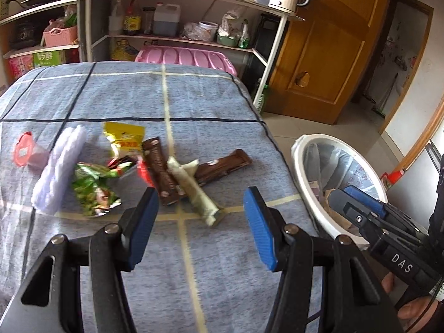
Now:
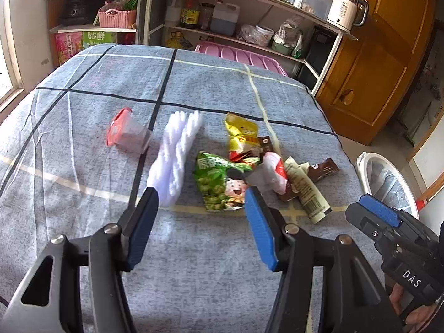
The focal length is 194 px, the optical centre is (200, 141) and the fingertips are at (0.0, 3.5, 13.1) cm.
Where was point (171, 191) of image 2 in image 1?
[47, 202]
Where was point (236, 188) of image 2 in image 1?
[102, 195]
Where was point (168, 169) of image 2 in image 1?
[47, 183]
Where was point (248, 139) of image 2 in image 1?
[124, 144]
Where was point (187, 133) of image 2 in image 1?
[67, 147]
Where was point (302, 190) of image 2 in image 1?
[188, 192]
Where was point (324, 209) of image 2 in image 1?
[212, 212]
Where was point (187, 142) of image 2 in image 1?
[66, 156]
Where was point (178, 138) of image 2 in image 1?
[60, 153]
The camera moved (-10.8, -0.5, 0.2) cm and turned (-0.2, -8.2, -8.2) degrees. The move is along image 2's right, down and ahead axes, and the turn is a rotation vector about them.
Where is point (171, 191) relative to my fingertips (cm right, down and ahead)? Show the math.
Same point in image 1: (47, 202)
Lens distortion: too large to triangulate
Estimated depth ≈ 15.4 cm
Right of the camera ≈ -2.4 cm
Down from the camera ≈ 4.2 cm
Offset = (right, down, depth) - fingertips = (-2.4, 4.2, 15.4) - (0.0, 3.5, 13.1) = (-2.4, 0.7, 2.3) cm
Between the fingers? no
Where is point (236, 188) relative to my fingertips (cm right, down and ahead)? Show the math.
Same point in image 1: (102, 195)
Lens distortion: too large to triangulate
Estimated depth ≈ 17.0 cm
Right of the camera ≈ 3.3 cm
Down from the camera ≈ 4.3 cm
Offset = (right, down, depth) - fingertips = (3.3, 4.3, 17.0) - (0.0, 3.5, 13.1) = (3.3, 0.8, 3.9) cm
Between the fingers? no
